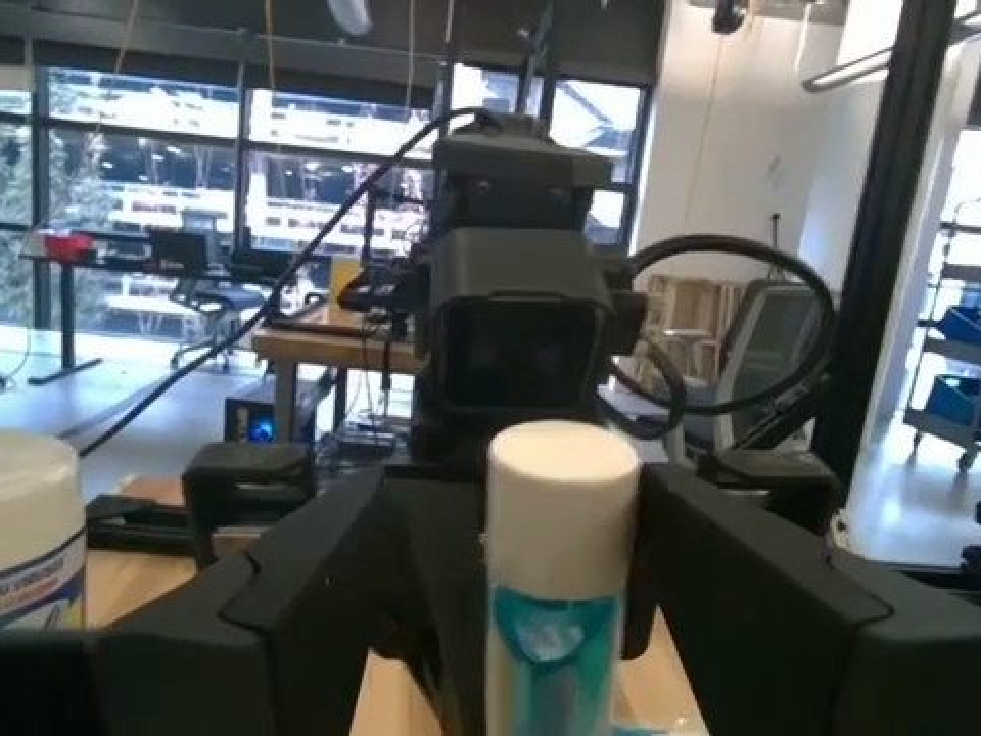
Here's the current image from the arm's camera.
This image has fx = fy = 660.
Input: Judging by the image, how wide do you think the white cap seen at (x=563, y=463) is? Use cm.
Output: 2.2
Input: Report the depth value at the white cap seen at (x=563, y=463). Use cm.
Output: 9.7
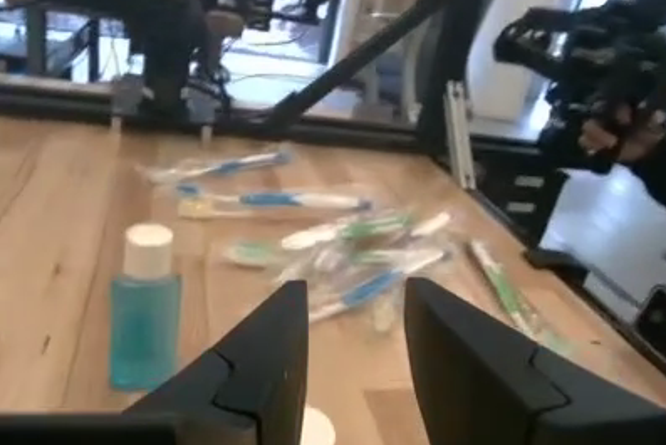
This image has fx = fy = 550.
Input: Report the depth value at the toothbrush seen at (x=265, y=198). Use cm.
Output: 50.9
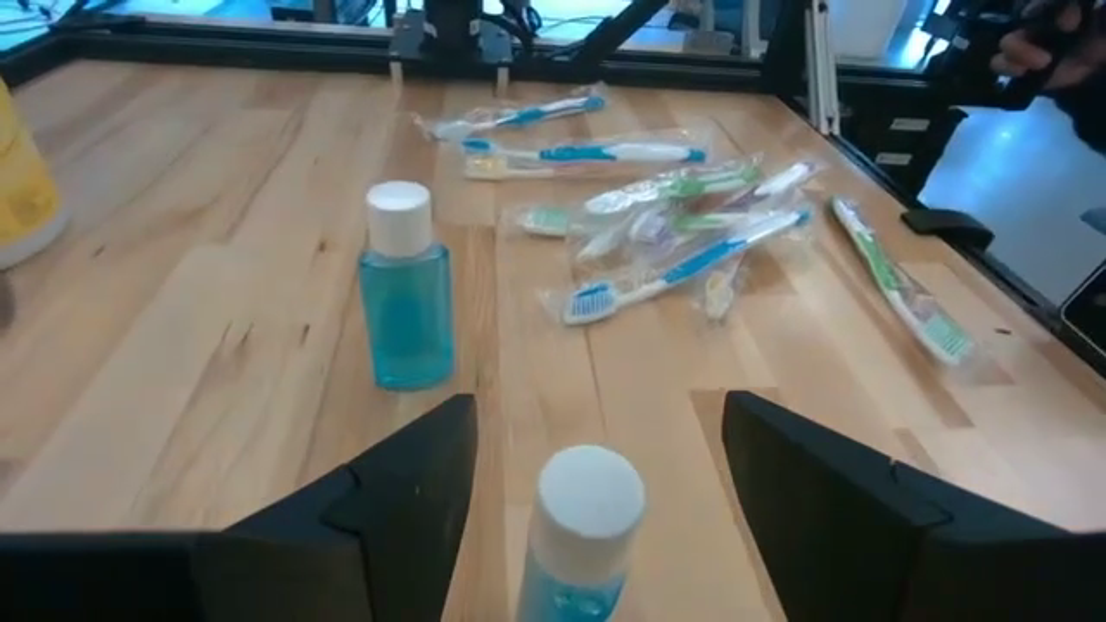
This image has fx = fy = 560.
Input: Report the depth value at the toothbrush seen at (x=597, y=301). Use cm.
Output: 29.5
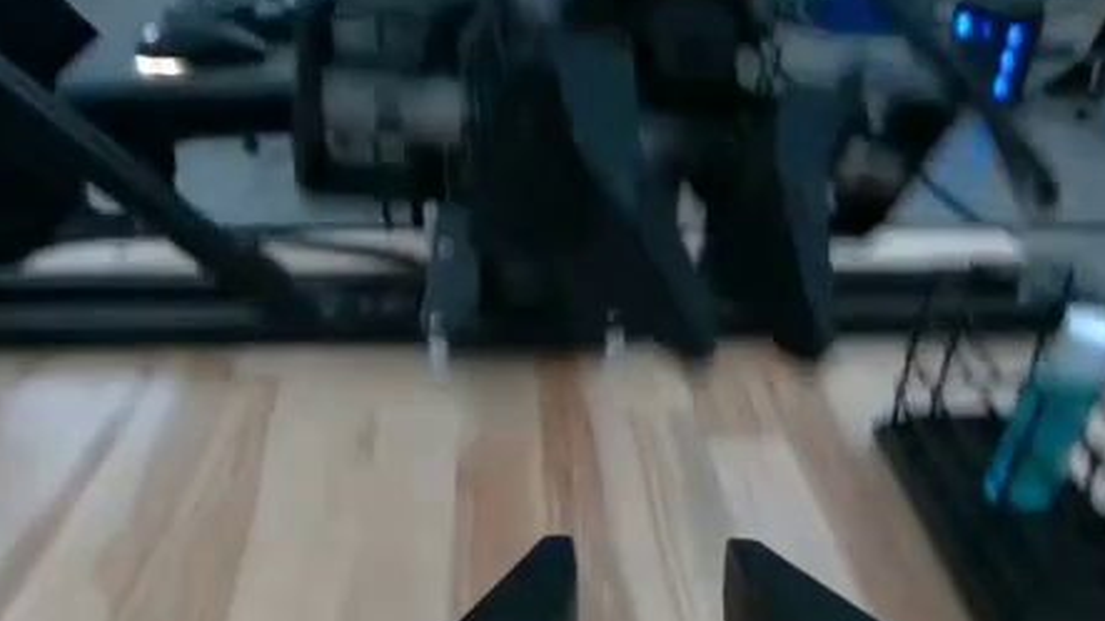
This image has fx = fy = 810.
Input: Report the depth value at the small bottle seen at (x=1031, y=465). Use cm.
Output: 35.6
